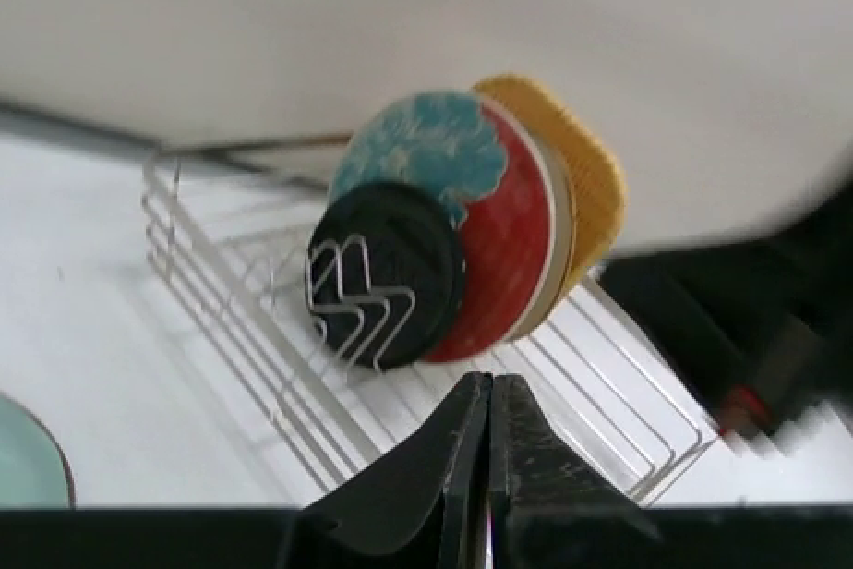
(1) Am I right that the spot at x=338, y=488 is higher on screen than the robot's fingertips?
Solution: no
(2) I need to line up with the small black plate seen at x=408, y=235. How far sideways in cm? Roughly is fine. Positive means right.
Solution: -8
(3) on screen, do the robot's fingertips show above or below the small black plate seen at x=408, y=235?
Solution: below
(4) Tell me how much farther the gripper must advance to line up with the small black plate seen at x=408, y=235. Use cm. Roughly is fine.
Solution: 30
